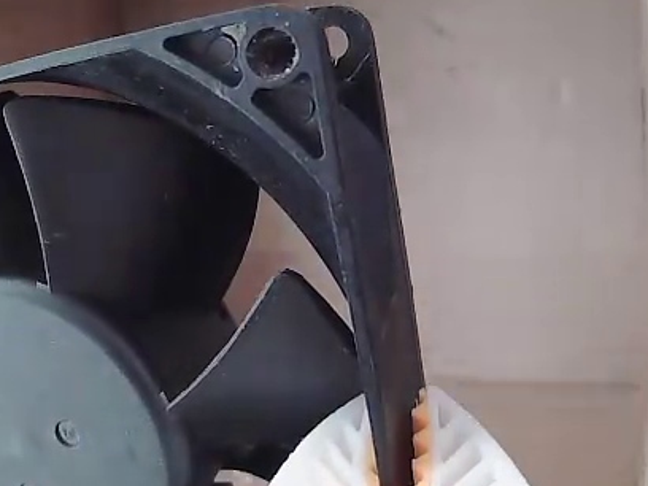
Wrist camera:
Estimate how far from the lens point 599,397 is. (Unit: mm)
Around 241 mm
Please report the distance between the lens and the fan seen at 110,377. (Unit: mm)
Around 131 mm
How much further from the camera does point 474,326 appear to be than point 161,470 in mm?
Around 121 mm
